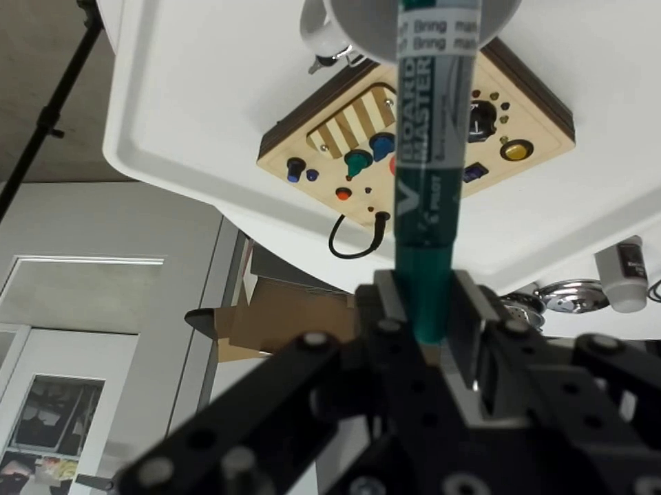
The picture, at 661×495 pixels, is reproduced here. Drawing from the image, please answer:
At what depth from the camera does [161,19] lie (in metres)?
0.347

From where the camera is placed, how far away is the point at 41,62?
1370mm

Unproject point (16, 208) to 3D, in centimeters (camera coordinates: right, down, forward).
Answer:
(-116.7, -14.5, 186.8)

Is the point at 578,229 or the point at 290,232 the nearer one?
the point at 578,229

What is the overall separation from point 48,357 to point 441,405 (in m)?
3.706

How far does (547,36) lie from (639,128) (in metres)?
0.117

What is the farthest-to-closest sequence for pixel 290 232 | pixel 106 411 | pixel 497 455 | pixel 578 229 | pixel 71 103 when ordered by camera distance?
pixel 106 411
pixel 71 103
pixel 290 232
pixel 578 229
pixel 497 455

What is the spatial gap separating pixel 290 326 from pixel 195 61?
70.0 cm

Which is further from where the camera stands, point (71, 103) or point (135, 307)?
point (135, 307)

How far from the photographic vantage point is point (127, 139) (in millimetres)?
447

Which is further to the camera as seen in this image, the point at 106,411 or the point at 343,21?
the point at 106,411

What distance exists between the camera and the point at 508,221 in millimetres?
497

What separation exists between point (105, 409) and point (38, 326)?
0.725 meters

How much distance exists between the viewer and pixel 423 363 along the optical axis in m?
0.107

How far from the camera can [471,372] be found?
0.444 ft

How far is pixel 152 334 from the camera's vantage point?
1631mm

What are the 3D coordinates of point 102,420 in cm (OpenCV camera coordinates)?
(-139.0, 105.6, 306.3)

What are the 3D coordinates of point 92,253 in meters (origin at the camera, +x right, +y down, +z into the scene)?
(-0.821, 0.020, 1.736)

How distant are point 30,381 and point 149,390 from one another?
7.024ft

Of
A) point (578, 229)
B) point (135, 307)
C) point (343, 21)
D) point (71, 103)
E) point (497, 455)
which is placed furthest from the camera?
point (135, 307)

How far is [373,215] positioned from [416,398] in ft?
1.244

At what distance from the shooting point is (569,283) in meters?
0.605

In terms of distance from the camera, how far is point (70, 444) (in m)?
3.011
